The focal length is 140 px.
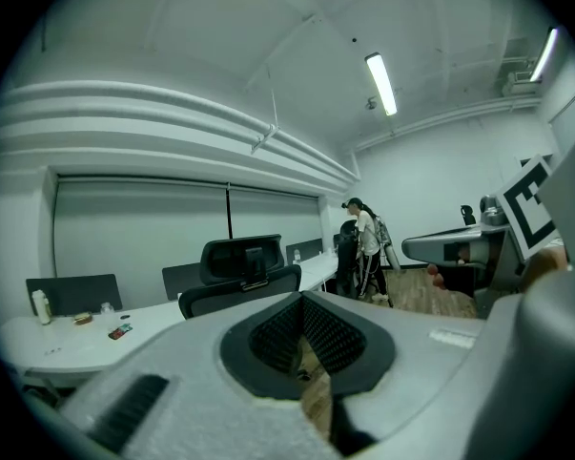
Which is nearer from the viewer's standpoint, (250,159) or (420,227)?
(250,159)

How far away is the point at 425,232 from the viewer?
196.3 centimetres

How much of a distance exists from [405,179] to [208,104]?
3.103 meters

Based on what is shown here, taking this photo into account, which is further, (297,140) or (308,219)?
(308,219)

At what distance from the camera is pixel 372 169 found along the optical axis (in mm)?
2568

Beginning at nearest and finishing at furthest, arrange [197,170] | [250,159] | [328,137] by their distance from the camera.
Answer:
1. [197,170]
2. [250,159]
3. [328,137]

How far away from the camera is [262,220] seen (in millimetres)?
1750

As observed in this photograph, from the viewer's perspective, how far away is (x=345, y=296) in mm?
1237

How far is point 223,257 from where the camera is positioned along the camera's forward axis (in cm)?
47.9

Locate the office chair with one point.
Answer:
(241, 272)

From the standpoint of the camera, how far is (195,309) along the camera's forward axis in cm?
40.2

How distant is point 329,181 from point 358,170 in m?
0.677

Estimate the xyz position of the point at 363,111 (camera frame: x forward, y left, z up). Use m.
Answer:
(1.791, -1.263, 1.996)

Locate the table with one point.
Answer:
[73, 335]

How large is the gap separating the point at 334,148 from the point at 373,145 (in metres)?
0.854

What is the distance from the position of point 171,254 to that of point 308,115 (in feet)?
8.473

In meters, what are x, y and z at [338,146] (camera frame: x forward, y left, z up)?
(2.764, -1.099, 1.836)

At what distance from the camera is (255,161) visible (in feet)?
4.747

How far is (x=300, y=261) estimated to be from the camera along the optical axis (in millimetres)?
1738
